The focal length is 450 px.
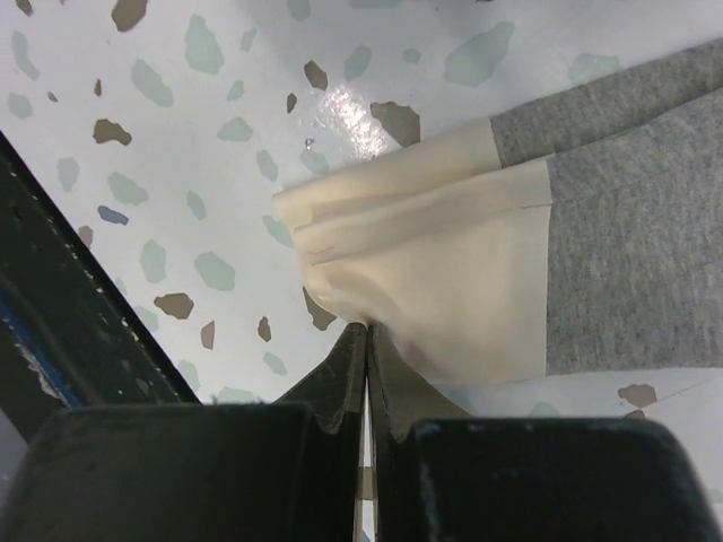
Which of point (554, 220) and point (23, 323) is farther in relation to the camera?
point (23, 323)

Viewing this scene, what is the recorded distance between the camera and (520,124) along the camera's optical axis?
12.5cm

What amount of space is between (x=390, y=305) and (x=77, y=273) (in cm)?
14.9

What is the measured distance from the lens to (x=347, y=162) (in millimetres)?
148

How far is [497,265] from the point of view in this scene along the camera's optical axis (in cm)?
13.2

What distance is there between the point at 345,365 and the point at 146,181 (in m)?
0.127

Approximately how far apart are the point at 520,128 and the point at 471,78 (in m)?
0.021

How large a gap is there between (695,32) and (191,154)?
160 mm

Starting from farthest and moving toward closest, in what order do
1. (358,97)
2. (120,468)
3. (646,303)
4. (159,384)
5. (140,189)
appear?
(159,384) > (140,189) > (358,97) > (646,303) > (120,468)

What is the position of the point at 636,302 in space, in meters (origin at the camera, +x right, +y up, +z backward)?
(0.072, -0.007, -0.119)

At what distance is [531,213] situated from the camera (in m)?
0.126

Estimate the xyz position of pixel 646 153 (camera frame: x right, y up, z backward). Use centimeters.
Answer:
(7.0, 3.2, -11.2)

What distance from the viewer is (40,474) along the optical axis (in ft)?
0.101

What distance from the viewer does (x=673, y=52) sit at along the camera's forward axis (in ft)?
0.372

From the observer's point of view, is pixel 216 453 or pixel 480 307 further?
pixel 480 307

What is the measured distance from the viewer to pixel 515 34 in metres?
0.123

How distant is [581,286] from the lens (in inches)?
4.89
